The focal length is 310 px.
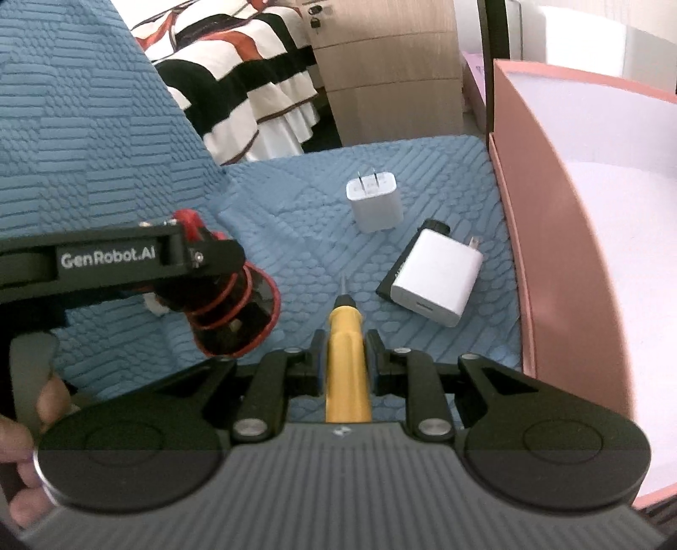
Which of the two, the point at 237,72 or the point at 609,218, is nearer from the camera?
the point at 609,218

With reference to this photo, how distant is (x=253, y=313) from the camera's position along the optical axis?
0.623ft

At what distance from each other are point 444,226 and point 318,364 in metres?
0.20

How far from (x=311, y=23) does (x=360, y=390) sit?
891 millimetres

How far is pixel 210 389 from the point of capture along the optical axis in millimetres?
68

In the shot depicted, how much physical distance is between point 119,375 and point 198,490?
0.30 m

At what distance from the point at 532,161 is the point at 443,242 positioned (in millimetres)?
88

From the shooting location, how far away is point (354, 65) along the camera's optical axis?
0.77m

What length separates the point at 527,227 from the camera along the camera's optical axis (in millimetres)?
195

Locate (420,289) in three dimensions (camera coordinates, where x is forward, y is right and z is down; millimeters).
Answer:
(206, 51, 17)

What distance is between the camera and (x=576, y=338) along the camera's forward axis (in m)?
0.11

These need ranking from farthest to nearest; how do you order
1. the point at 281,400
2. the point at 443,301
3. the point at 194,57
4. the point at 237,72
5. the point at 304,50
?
the point at 304,50
the point at 237,72
the point at 194,57
the point at 443,301
the point at 281,400

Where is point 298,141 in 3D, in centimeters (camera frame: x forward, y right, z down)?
(76.2, -12.0, -31.4)

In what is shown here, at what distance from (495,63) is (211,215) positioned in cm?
37.7

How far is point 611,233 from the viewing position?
8.64 inches

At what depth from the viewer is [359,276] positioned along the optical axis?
0.27 meters

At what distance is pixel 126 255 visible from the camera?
8.6 centimetres

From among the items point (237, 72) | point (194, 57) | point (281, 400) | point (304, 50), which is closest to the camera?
point (281, 400)

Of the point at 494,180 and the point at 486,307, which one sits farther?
the point at 494,180

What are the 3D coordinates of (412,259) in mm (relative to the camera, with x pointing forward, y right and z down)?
(219, 48, -3)

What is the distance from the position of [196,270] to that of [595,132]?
399mm

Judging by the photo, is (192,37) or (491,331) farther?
(192,37)

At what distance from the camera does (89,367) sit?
0.22m
